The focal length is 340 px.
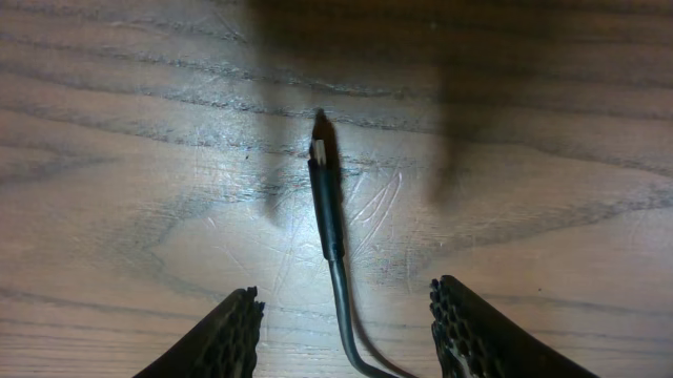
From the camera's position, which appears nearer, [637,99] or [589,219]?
[637,99]

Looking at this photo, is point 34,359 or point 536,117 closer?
point 536,117

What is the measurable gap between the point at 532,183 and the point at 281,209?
7.7 centimetres

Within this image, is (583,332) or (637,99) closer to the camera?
(637,99)

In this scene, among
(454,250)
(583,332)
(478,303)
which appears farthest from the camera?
(583,332)

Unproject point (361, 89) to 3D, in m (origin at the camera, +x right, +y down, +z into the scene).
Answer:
(0.007, -0.025, 0.086)

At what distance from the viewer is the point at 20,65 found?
8.3cm

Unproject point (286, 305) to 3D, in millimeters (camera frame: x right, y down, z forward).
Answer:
(-19, 47, 135)

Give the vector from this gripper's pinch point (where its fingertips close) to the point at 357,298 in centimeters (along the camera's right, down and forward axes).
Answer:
(0.9, 0.9, 3.8)

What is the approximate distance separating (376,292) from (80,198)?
106 mm

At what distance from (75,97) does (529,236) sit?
5.57 inches

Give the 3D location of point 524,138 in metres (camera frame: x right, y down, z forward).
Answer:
(0.053, -0.014, 0.094)

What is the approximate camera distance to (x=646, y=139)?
94 millimetres

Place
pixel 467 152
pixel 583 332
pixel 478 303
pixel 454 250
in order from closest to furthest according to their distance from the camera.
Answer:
pixel 478 303 < pixel 467 152 < pixel 454 250 < pixel 583 332

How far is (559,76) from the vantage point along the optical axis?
0.277 ft

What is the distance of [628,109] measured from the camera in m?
0.089

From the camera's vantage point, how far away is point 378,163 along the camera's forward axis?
0.098 meters

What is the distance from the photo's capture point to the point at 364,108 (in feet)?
0.292

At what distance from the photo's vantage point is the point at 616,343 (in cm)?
15.1

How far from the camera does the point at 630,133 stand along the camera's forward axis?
9.3 centimetres

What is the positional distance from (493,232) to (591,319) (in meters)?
0.073

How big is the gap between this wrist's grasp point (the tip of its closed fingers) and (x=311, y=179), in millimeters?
38

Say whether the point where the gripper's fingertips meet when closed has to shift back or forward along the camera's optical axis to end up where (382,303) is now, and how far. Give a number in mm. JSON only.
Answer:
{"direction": "forward", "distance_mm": 40}

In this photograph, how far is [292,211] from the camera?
0.108m

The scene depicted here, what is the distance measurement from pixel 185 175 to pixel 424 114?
0.231 ft

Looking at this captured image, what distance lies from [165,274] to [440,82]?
11.4 cm

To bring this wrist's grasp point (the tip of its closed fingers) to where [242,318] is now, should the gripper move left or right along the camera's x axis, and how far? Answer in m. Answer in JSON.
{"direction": "left", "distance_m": 0.024}
